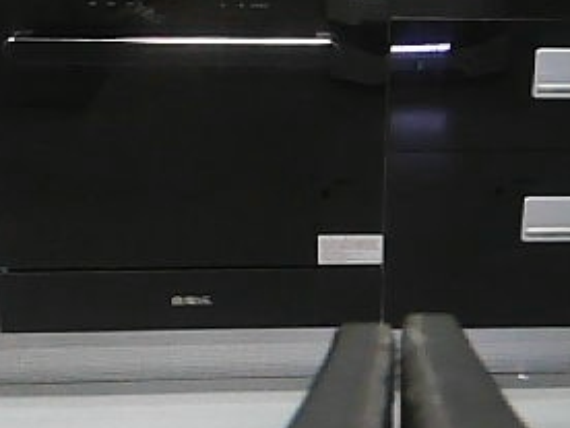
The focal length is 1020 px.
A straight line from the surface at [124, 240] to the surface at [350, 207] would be one foot long.
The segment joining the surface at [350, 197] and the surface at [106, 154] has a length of one foot.
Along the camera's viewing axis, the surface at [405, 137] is five feet out.
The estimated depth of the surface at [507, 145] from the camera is five feet.
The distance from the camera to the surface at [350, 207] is five feet.
